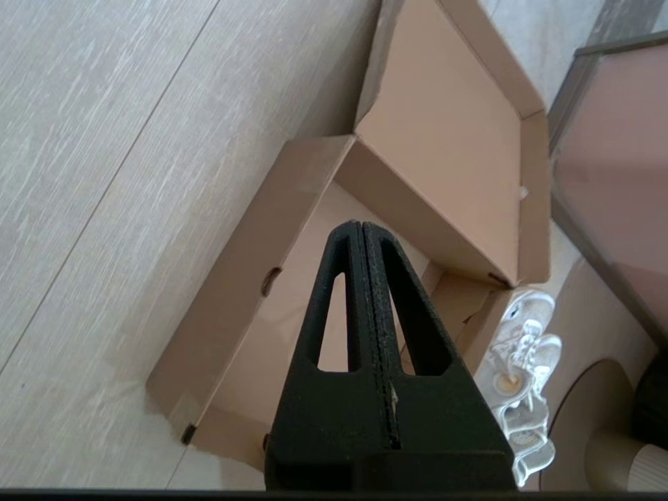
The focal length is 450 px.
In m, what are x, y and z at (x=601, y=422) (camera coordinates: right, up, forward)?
(0.574, -0.370, 0.976)

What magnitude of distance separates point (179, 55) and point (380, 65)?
0.596 feet

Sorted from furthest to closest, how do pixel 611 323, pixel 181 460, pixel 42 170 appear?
pixel 611 323, pixel 181 460, pixel 42 170

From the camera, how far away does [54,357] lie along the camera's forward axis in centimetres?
38.9

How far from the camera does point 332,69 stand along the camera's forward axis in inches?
19.39

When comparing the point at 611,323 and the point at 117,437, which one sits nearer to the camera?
the point at 117,437

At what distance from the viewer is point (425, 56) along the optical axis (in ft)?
1.604

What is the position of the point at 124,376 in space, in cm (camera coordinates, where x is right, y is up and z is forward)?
(-20.4, -12.2, 42.7)

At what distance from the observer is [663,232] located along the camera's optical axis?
2.213 feet

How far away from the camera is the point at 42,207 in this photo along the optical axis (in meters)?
0.363

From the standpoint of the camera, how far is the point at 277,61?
0.455m

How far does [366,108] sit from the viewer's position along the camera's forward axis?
393 millimetres

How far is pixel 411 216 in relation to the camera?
1.661 ft

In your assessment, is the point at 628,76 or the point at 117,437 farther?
the point at 628,76

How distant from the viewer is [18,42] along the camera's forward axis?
332 mm

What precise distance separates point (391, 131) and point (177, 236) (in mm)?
227

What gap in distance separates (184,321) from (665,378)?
3.684ft

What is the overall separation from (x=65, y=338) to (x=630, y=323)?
41.80 inches

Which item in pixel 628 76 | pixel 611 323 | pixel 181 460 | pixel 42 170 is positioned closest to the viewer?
pixel 42 170

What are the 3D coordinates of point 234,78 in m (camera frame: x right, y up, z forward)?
(-0.097, 0.165, 0.432)

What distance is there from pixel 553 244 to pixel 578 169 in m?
0.164

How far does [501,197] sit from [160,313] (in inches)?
16.60

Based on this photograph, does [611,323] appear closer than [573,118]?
No
